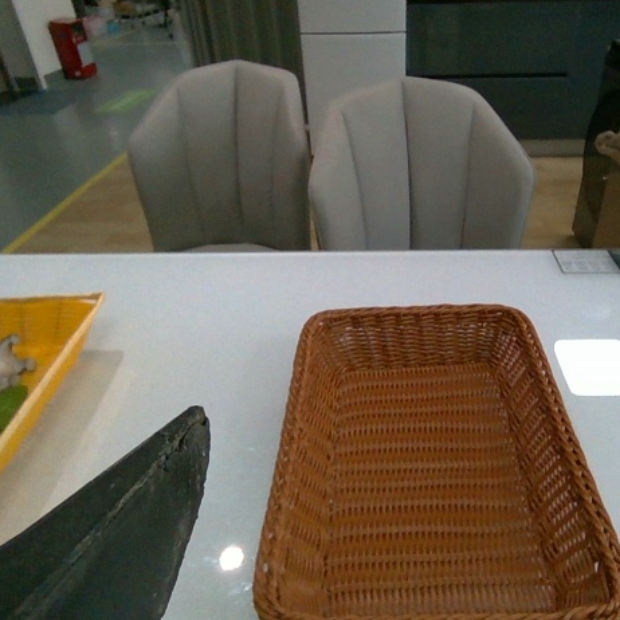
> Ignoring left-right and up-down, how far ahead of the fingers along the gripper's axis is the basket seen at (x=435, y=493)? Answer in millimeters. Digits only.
245
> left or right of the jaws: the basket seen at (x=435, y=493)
right
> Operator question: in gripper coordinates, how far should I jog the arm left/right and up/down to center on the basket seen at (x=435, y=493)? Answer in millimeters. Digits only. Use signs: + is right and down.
[34, 307]
